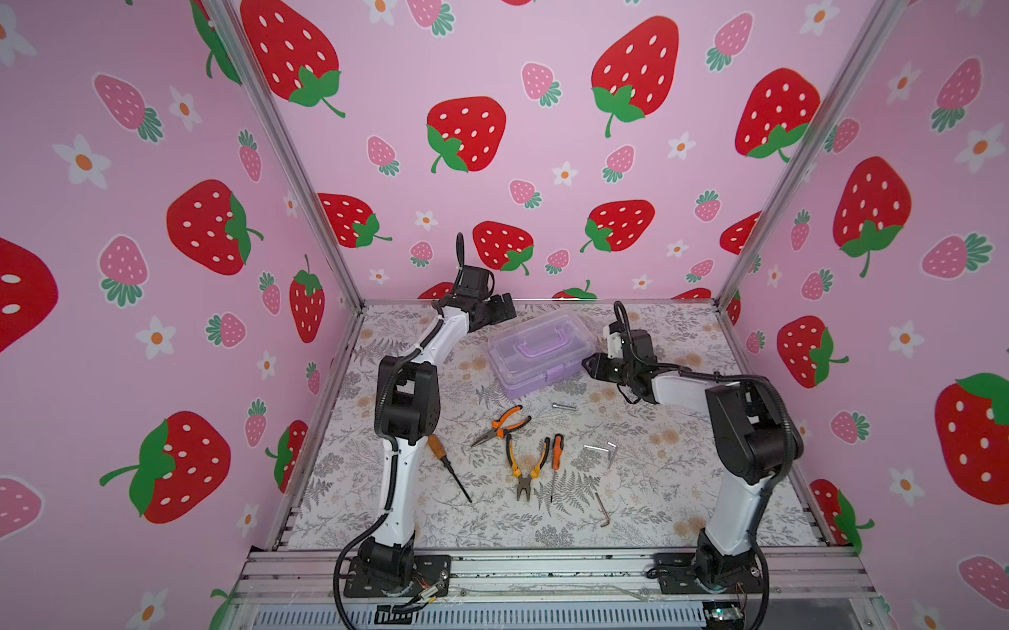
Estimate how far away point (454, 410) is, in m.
0.997
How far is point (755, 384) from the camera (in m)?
0.557
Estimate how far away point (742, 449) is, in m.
0.514
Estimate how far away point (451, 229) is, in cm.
108.1
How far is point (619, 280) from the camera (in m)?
1.221
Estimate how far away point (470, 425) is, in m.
0.969
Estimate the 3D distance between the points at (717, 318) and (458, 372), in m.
0.826
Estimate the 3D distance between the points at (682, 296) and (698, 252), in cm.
17.5
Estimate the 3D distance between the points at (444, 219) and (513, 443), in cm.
63.1
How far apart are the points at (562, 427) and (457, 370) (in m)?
0.331
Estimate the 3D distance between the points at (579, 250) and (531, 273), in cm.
16.6
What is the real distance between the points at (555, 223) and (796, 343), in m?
0.683
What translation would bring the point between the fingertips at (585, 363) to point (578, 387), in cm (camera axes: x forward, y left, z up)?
3.0, 1.5, -6.8
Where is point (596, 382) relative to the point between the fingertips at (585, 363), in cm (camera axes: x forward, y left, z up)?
3.9, -3.5, -5.6
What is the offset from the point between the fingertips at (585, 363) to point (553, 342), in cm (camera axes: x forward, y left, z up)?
-2.0, 8.6, 5.7
